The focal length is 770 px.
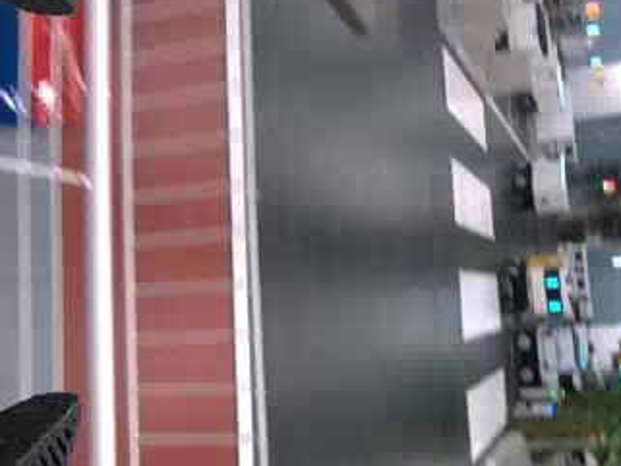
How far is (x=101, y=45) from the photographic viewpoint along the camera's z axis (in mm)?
455

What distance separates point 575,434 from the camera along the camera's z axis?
7.260 metres

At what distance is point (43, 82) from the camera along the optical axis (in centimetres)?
44.6

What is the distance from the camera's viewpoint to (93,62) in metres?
0.454

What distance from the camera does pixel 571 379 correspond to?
788.3 cm

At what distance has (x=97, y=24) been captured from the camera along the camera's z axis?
45.5 centimetres

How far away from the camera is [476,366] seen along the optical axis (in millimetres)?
6128

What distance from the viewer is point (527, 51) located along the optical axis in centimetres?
768.3
